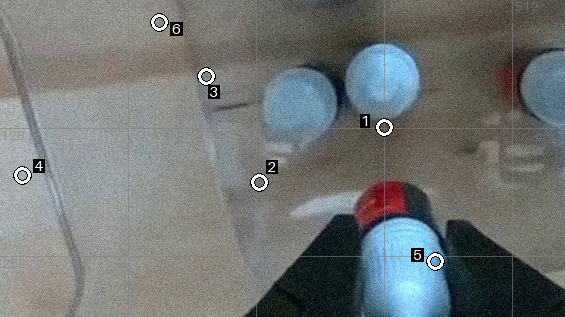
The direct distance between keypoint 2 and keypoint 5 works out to 3.7 inches.
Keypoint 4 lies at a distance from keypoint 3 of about 2.7 inches.
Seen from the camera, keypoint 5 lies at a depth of 3.6 inches.
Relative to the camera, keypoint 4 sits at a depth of 7.7 inches.
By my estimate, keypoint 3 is 7.0 inches from the camera.
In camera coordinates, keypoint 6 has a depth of 6.9 inches.
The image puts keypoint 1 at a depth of 6.7 inches.
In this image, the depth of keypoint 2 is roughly 7.1 inches.
